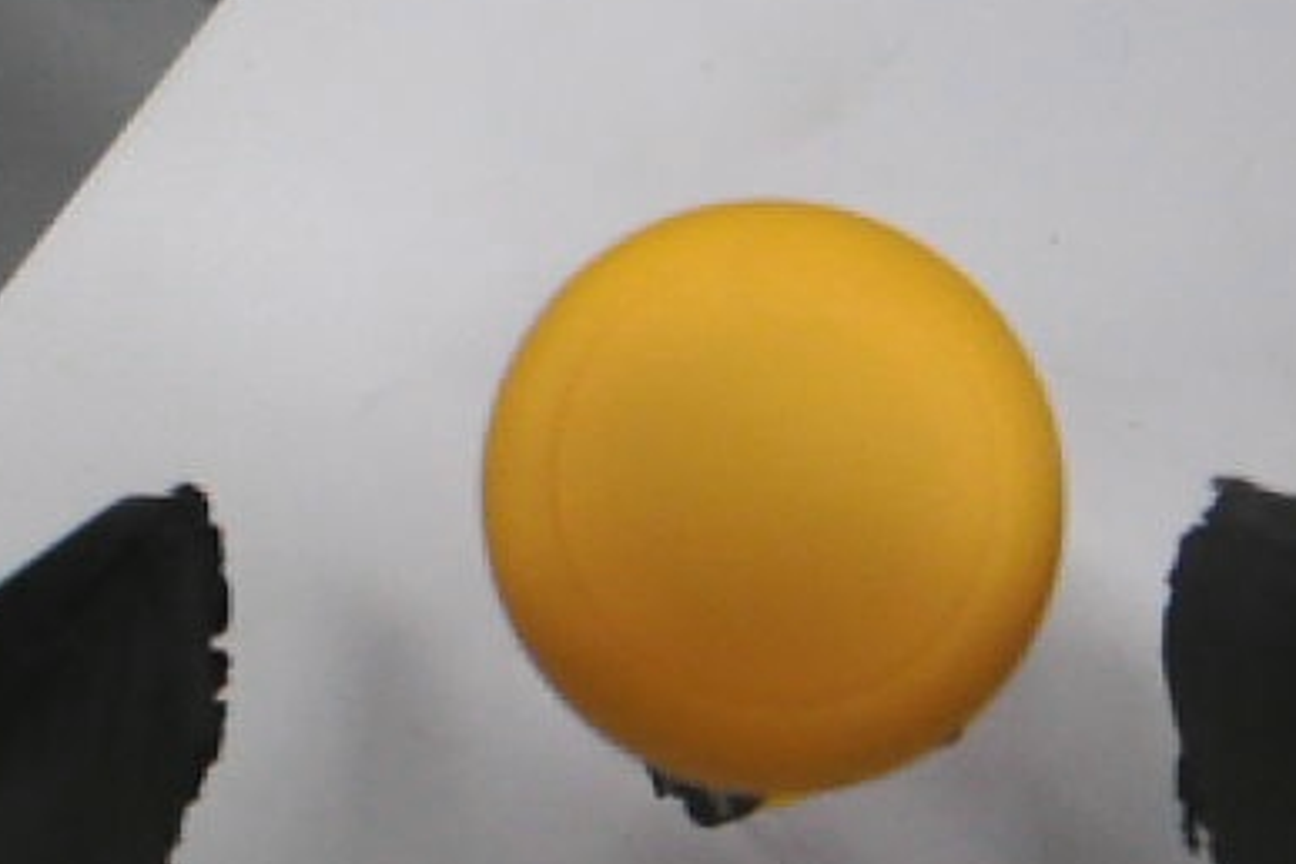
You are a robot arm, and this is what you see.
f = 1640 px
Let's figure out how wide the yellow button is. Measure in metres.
~0.039 m

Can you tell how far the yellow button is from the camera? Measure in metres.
~0.108 m

